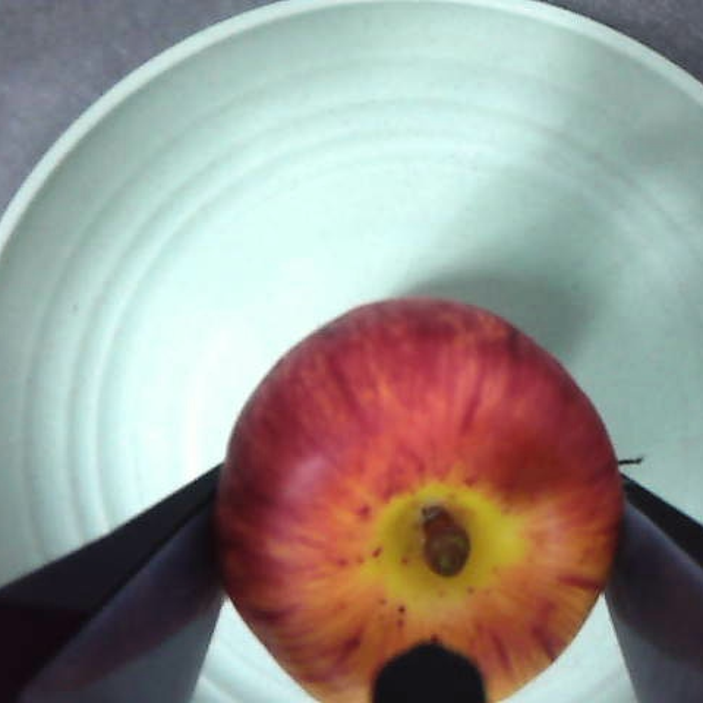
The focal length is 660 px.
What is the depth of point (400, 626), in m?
0.10
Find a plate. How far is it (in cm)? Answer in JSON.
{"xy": [321, 157], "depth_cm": 15.3}
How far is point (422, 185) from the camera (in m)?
0.16
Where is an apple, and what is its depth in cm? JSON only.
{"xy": [422, 484], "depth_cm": 9.6}
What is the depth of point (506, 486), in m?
0.10
